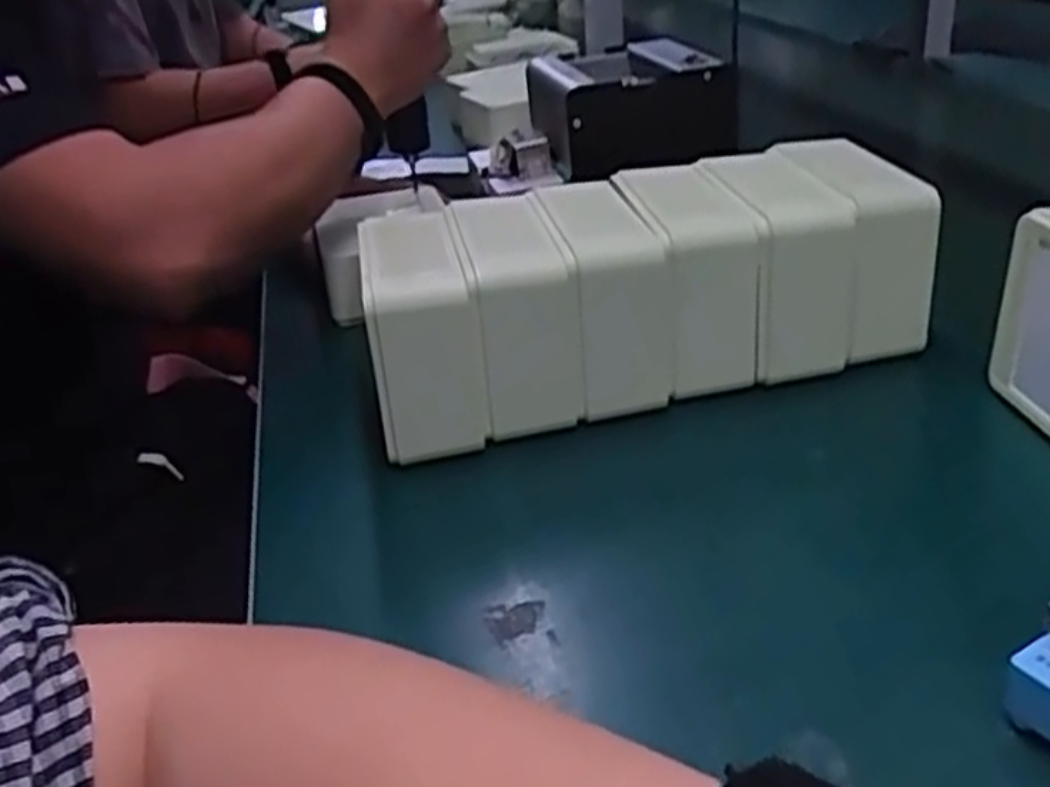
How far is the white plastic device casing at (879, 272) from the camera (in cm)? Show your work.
Endpoints: (839, 138), (922, 350)
True size: about 14.0 cm
Size in the image = sqrt((922 - 839)^2 + (350 - 138)^2) = 228 px
Focal length: about 1030 px
Depth = focal length * true size / size in the image = 1030 * 14.0 / 228 = 63.2 cm
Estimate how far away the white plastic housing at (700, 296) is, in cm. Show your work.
Endpoints: (673, 166), (737, 388)
True size: about 14.0 cm
Size in the image = sqrt((737 - 673)^2 + (388 - 166)^2) = 231 px
Depth = focal length * true size / size in the image = 1030 * 14.0 / 231 = 62.4 cm
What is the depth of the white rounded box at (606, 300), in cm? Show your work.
Endpoints: (590, 182), (642, 411)
True size: about 14.0 cm
Size in the image = sqrt((642 - 590)^2 + (411 - 182)^2) = 235 px
Depth = focal length * true size / size in the image = 1030 * 14.0 / 235 = 61.4 cm
